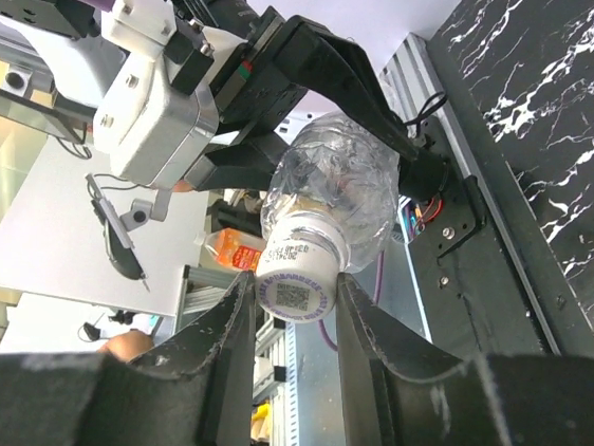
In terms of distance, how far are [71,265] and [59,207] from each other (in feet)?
1.180

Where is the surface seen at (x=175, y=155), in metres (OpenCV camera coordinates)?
(-0.045, -0.025, 0.155)

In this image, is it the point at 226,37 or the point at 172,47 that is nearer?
the point at 172,47

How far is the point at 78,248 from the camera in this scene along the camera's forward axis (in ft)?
7.289

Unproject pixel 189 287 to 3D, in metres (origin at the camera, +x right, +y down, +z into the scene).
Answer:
(-0.632, 0.383, 2.448)

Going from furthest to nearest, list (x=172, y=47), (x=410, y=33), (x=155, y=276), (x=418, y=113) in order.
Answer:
(x=155, y=276) > (x=410, y=33) > (x=418, y=113) > (x=172, y=47)

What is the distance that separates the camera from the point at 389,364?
6.6 cm

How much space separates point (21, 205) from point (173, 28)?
2.506m

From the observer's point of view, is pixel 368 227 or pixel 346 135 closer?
pixel 368 227

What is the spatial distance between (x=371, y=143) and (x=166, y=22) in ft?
0.401

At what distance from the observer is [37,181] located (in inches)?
90.76

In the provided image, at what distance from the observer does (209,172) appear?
21.2 centimetres

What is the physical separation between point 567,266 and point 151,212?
70.1cm

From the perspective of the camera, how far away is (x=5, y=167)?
3129 millimetres

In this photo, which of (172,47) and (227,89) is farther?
(227,89)

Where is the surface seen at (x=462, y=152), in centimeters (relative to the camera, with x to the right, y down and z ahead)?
(20.1, -8.5, 49.7)

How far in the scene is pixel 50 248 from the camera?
84.65 inches

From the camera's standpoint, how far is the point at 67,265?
214.7cm

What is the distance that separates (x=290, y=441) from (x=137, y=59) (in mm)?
706

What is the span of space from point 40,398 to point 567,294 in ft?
1.318

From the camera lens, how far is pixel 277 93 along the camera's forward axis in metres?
0.229

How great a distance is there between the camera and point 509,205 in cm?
42.0

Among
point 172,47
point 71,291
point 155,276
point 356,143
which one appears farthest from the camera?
point 155,276
